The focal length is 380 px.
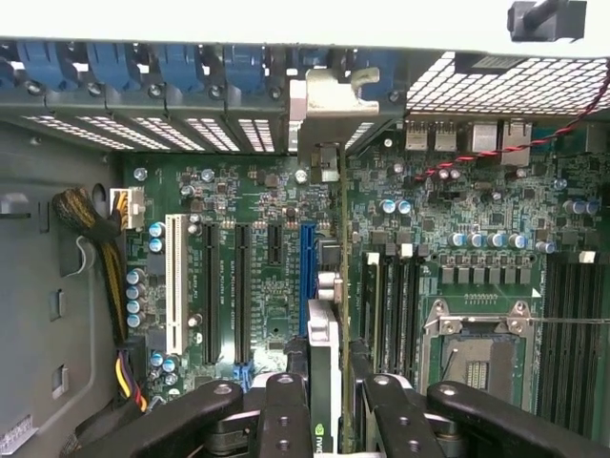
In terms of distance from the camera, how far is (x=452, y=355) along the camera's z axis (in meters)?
0.247

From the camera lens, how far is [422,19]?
0.288ft

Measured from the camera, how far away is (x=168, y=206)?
235mm

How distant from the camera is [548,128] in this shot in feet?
0.743

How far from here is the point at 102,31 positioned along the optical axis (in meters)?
0.085

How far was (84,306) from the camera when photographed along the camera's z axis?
0.204 meters

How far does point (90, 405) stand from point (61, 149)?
0.140 meters

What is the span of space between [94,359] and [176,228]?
0.088 m

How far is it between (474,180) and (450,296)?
7.7 centimetres

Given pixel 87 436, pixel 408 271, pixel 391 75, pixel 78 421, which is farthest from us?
pixel 408 271

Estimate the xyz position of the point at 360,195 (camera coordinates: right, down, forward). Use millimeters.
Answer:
(36, -25, 240)

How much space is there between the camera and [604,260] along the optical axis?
230 millimetres

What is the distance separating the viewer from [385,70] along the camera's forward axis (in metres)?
0.115

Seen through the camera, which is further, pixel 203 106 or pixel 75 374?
pixel 75 374

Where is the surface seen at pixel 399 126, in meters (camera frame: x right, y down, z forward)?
(0.054, -0.061, 0.212)

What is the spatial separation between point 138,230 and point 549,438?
0.728ft

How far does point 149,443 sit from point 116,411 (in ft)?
0.436

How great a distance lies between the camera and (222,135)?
0.176 meters

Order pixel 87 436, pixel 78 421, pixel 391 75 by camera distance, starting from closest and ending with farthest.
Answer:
pixel 391 75 → pixel 87 436 → pixel 78 421

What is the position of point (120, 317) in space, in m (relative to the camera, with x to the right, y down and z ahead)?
(-0.114, 0.052, 0.231)

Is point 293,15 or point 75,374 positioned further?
point 75,374

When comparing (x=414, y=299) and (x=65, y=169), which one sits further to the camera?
(x=414, y=299)

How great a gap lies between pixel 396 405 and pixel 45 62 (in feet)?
0.456
